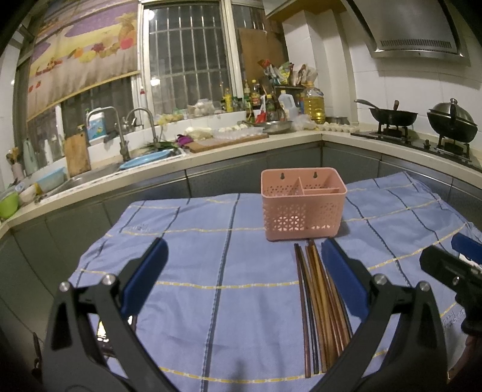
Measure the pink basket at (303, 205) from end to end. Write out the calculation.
Actual span: about 15.1 cm
Opposite edges: (302, 167), (307, 239)
Apparent span = sqrt((307 - 302)^2 + (239 - 167)^2) = 72 px
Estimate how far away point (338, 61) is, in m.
1.005
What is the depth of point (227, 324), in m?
0.208
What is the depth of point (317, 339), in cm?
16.9
